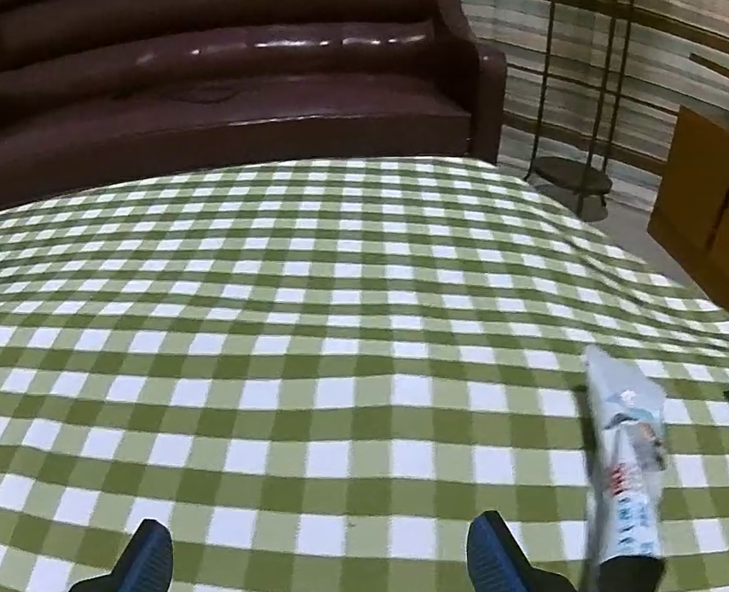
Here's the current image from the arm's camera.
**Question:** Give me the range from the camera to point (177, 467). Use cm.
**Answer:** 16.8

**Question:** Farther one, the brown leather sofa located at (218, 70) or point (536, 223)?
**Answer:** brown leather sofa located at (218, 70)

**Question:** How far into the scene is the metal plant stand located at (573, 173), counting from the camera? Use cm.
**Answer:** 166.1

